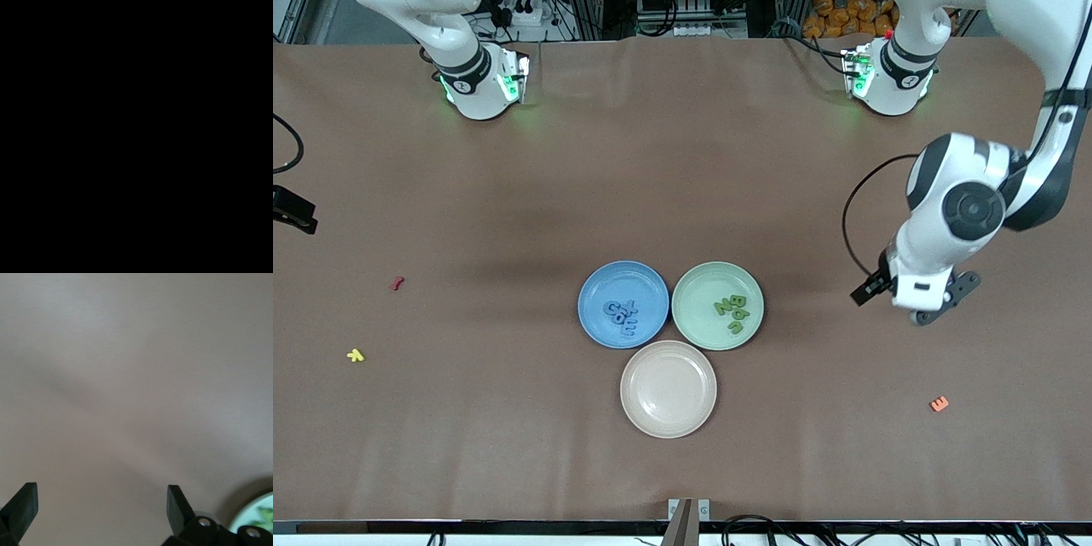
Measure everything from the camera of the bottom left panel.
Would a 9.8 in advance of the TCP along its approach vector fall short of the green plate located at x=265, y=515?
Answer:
no
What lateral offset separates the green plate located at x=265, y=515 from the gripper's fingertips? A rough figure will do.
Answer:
Just about 0.22 m right.
